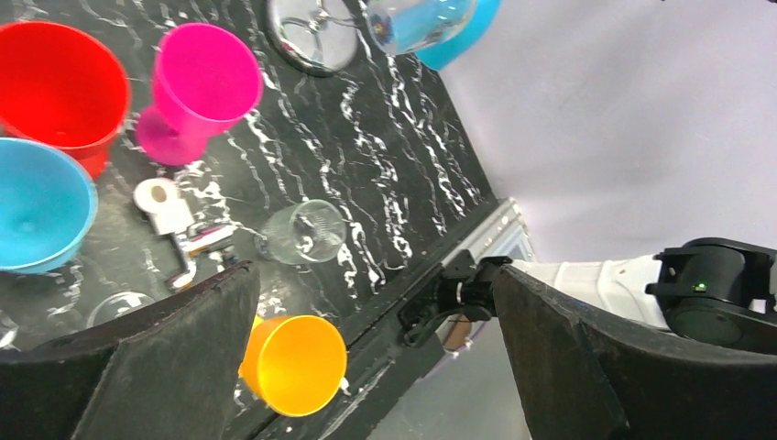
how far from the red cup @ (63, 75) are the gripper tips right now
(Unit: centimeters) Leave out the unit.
30.9
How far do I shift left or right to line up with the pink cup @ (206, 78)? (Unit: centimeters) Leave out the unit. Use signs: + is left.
+16.6
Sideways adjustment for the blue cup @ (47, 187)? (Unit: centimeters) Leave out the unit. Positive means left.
+24.6
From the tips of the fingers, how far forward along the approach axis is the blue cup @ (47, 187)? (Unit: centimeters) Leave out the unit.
12.4
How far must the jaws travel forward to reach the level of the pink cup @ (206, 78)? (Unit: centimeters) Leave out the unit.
26.7
